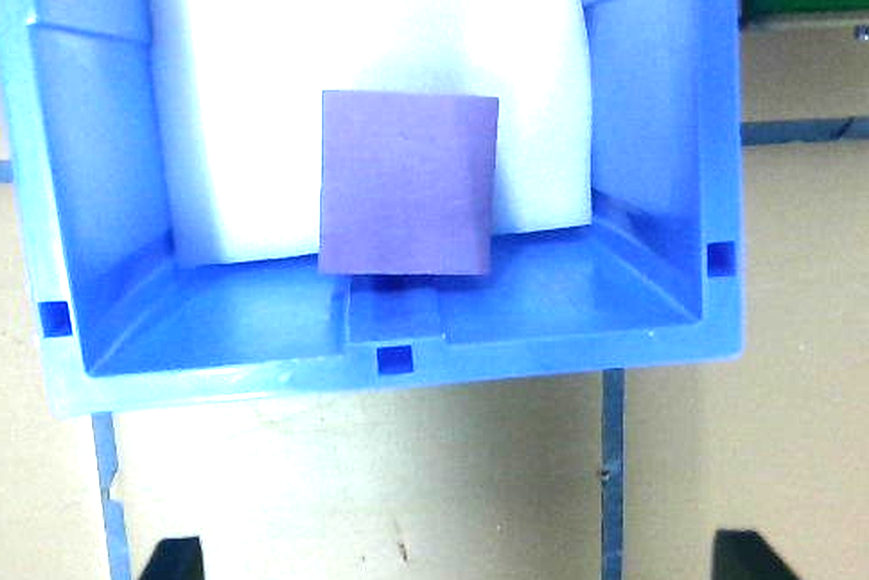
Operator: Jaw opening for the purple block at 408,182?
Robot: Approx. 5.7cm
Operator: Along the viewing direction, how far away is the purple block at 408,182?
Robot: Approx. 27.8cm
